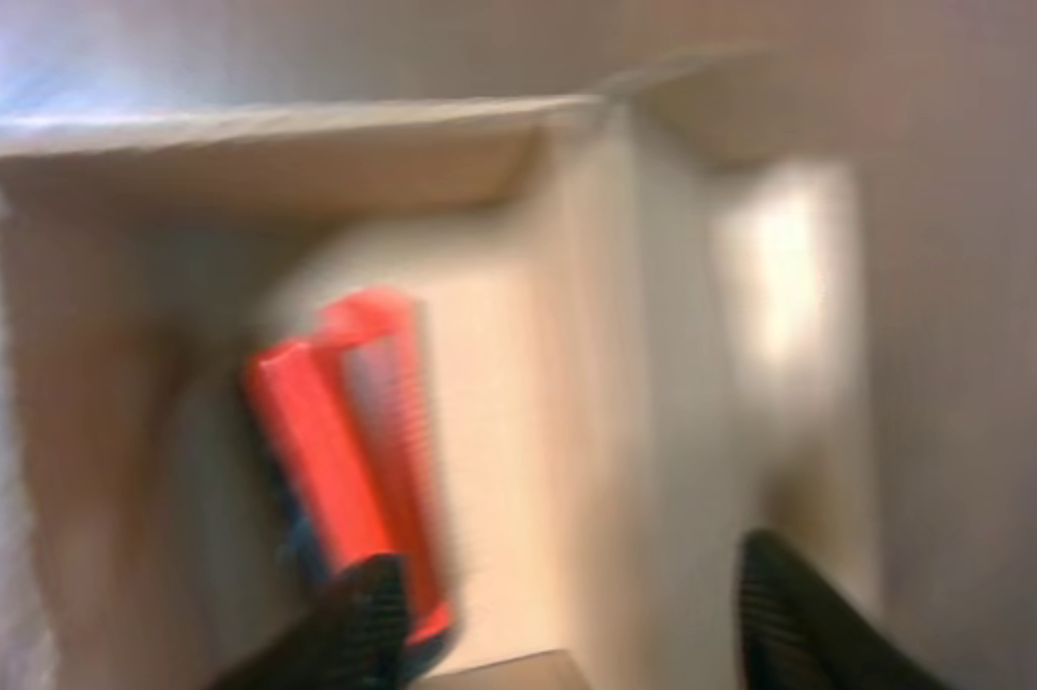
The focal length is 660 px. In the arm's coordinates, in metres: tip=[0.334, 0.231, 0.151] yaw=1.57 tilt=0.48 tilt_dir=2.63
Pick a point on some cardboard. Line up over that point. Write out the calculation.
Cardboard: pixel (531, 210)
Spot straight below the gripper: (447, 445)
Gap right in the picture ≈ 0.031 m
Gap up in the picture ≈ 0.090 m
Picture right, in the arm's axes = (cos(yaw), sin(yaw)) = (cos(1.57), sin(1.57)) = (0.001, 1.000)
Picture up, in the arm's axes = (-sin(yaw), cos(yaw)) = (-1.000, 0.001)
Move = gap right * picture right + gap up * picture up = 0.031 * (0.001, 1.000) + 0.090 * (-1.000, 0.001) = (-0.090, 0.031) m
Target = tip + move = (0.334, 0.231) + (-0.090, 0.031) = (0.244, 0.262) m
Distance to move = sqrt((-0.090)^2 + 0.031^2) = 0.095 m
Lined up already (within 0.02 m)? 0.095 >= 0.02, so no
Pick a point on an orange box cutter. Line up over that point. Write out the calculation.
Orange box cutter: pixel (339, 402)
Spot straight below the gripper: (447, 445)
Gap right in the picture ≈ -0.039 m
Gap up in the picture ≈ 0.019 m
Picture right, in the arm's axes = (cos(yaw), sin(yaw)) = (cos(1.57), sin(1.57)) = (0.001, 1.000)
Picture up, in the arm's axes = (-sin(yaw), cos(yaw)) = (-1.000, 0.001)
Move = gap right * picture right + gap up * picture up = -0.039 * (0.001, 1.000) + 0.019 * (-1.000, 0.001) = (-0.019, -0.039) m
Target = tip + move = (0.334, 0.231) + (-0.019, -0.039) = (0.315, 0.192) m
Distance to move = sqrt((-0.019)^2 + (-0.039)^2) = 0.043 m
Lined up already (within 0.02 m)? 0.043 >= 0.02, so no
